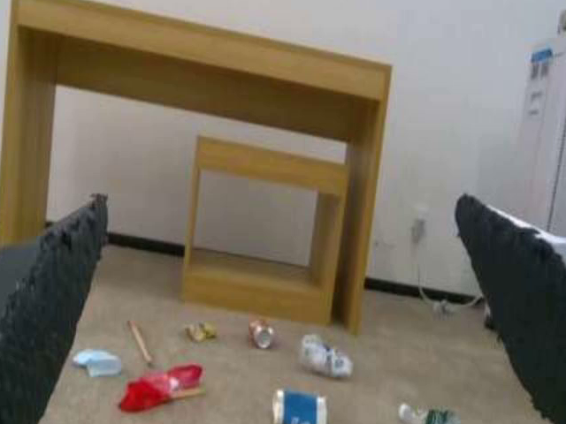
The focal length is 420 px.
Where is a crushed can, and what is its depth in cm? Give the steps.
Position in the image: (297, 412)
Endpoints: (272, 407), (326, 416)
Span in pixels = √((326 - 272)² + (416 - 407)²) = 55 px
True span ≈ 12.4 cm
Depth = focal length × true span / span in pixels = 420 × 12.4 / 55 = 94.7 cm
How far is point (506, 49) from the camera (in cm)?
217.0
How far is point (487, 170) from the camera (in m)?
2.234
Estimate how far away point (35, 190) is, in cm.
171.2
